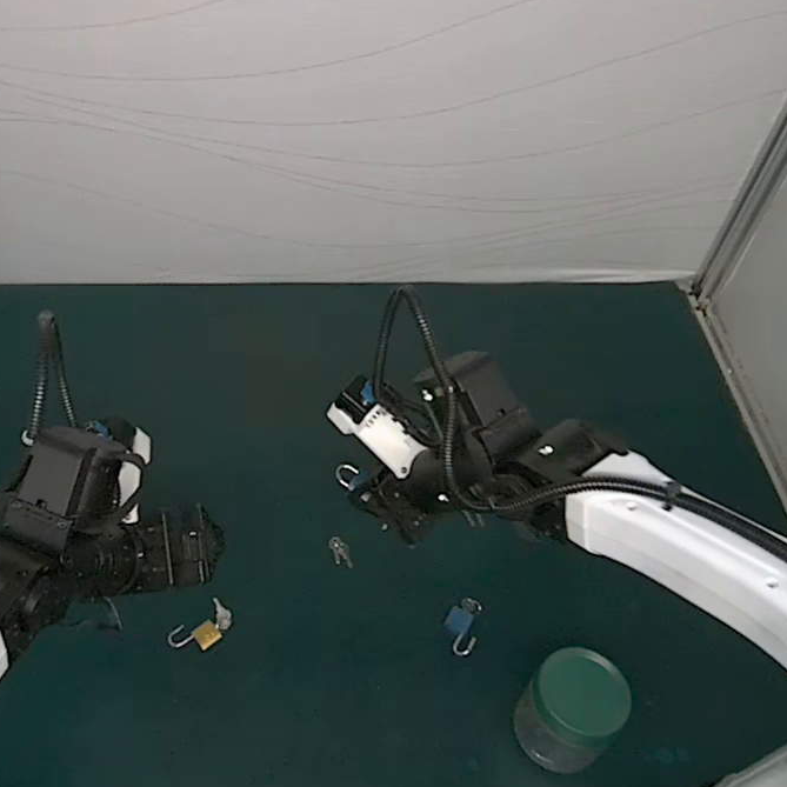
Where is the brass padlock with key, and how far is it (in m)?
(207, 635), 0.901 m
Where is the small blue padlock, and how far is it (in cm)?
(460, 618), 92.3 cm
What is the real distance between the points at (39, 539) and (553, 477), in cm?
36.1
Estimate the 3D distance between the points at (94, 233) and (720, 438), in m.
0.87
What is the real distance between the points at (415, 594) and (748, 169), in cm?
72.0
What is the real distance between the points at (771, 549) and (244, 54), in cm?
74.3
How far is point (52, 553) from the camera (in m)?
0.59
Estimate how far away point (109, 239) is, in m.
1.19
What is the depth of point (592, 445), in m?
0.62
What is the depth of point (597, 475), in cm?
59.4
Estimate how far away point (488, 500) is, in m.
0.63
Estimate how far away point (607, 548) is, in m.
0.58
